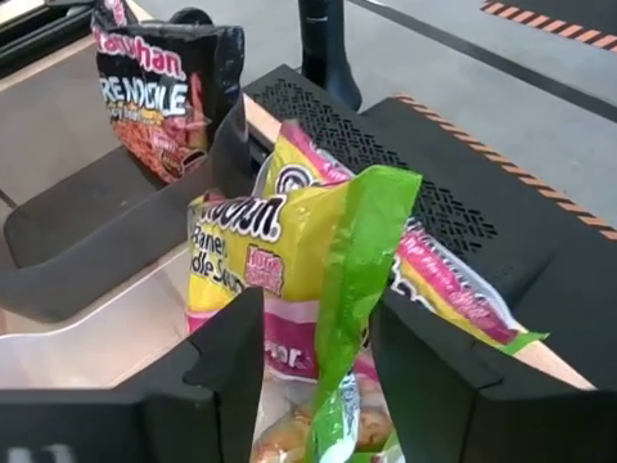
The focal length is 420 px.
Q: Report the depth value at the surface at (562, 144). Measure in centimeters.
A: 135.3
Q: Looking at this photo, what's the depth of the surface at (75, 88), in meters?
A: 0.305
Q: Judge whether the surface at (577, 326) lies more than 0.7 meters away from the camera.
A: Yep.
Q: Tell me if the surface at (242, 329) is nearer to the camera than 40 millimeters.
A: Nope.
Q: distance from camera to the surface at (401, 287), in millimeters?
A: 148
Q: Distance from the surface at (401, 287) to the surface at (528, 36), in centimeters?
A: 189.1
